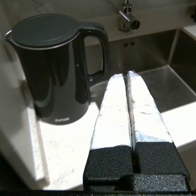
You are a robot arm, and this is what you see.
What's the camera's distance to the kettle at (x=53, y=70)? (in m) 0.380 meters
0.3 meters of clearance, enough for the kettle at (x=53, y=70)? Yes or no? Yes
